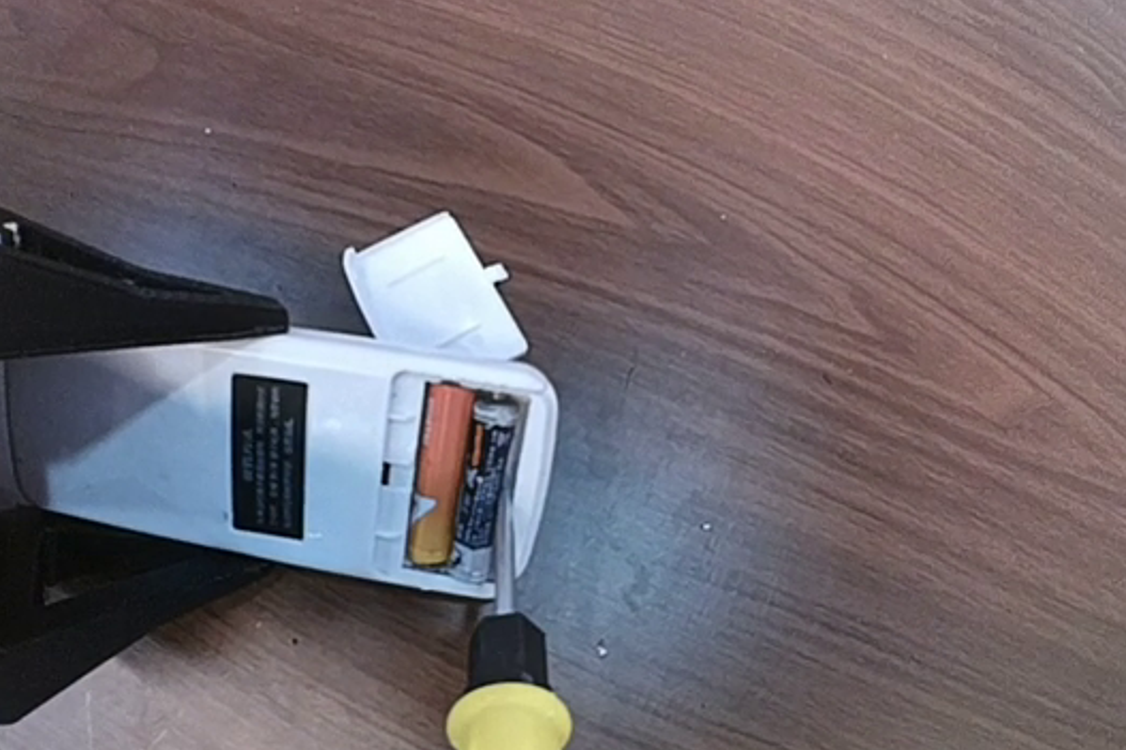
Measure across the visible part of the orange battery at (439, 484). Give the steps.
Actual span ≈ 4.1 cm
Opposite edges: (429, 565), (452, 384)
Apparent span = √((452 − 429)² + (565 − 384)²) = 182 px
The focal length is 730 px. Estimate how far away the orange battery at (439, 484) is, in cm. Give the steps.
Depth = focal length × actual span / apparent span = 730 × 4.1 / 182 = 16.4 cm
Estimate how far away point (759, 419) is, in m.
0.193
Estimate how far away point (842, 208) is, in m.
0.208
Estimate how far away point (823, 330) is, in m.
0.199
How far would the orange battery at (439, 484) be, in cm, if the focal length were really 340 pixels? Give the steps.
Depth = focal length × actual span / apparent span = 340 × 4.1 / 182 = 7.7 cm
